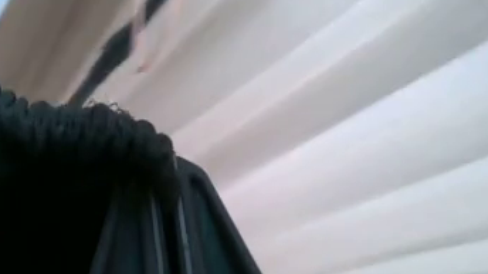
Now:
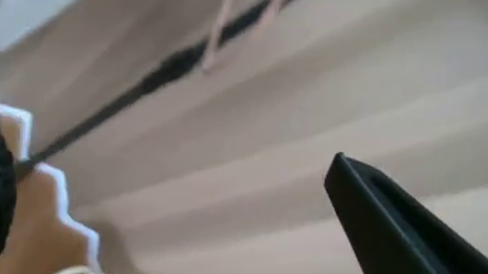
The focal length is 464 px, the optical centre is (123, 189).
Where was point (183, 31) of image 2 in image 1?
[118, 3]
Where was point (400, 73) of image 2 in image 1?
out of view
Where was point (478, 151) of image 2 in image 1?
[431, 30]
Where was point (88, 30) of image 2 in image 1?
[29, 28]
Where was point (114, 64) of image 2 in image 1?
[65, 53]
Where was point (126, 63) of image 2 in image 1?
[76, 48]
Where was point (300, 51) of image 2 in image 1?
out of view
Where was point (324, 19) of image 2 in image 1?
out of view
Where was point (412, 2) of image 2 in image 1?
out of view
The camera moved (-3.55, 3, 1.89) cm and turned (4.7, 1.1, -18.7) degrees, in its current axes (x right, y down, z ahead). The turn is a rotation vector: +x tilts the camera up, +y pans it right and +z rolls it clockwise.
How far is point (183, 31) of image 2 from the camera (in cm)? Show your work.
Same point in image 1: (118, 3)
Lens distortion: small
Without the rotation = (118, 3) rotated by (-4.7, -1.1, 18.7) degrees = (162, 52)
Disparity in x = 162 - 183 = -21 px
Pixels from centre = 162 - 123 = 39 px
Depth = (focal length * move right - pixels from centre * move ahead) / disparity = (464 * (-3.55) - 39 * 1.89) / (-21) = (-1647.2 - 73.71) / (-21) = -1720.91 / (-21) = 81.9 cm
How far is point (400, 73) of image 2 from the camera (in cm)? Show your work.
Same point in image 1: out of view, so can't triangulate
Depth by eye ≈ 62.8 cm
